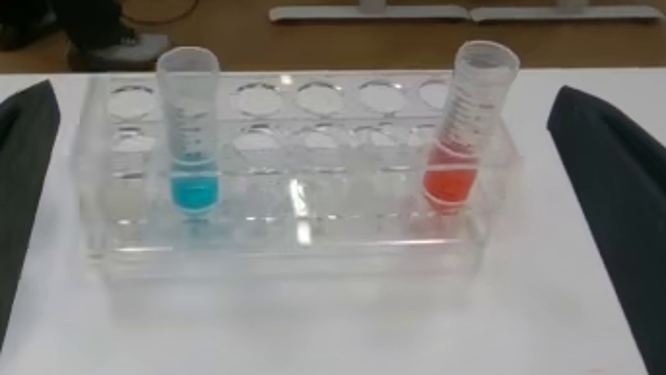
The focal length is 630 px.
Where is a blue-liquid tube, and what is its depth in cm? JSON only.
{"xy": [191, 63], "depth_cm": 31.0}
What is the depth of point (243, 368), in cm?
31.5
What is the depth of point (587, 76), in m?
0.496
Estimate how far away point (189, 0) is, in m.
1.931
